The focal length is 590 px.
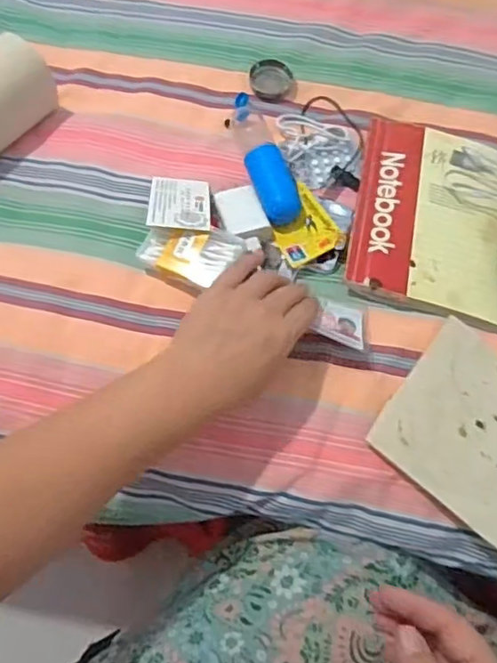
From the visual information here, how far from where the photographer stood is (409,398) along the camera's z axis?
0.49m

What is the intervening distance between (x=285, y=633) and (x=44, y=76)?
51.1cm

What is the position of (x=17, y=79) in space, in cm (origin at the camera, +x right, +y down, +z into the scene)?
(-21.4, -23.3, 50.6)

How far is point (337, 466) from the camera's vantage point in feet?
1.56

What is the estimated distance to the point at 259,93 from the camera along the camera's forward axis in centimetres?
59.5

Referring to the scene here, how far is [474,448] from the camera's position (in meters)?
0.49

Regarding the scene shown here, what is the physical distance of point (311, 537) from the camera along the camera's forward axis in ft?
1.63

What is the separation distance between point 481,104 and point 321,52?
17.8 centimetres

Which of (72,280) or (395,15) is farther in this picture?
(395,15)

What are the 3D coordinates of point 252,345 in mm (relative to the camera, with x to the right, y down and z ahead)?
(1, 6, 413)

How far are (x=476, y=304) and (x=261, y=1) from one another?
451 millimetres

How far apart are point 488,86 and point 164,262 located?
41.8 centimetres

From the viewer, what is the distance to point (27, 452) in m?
0.35

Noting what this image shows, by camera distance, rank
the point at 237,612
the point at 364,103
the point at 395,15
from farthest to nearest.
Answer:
the point at 395,15 → the point at 364,103 → the point at 237,612

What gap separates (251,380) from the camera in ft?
1.36

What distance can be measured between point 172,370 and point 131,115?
0.30 metres

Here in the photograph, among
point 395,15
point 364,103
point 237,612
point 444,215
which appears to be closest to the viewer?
point 237,612

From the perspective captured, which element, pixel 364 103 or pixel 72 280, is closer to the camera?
pixel 72 280

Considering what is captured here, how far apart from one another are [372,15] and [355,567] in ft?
1.92

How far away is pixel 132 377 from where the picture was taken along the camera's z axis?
0.40m

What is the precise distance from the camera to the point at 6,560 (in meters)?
0.34

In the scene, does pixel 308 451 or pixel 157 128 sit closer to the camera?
pixel 308 451

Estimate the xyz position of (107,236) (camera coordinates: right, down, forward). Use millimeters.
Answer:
(-130, -89, 523)
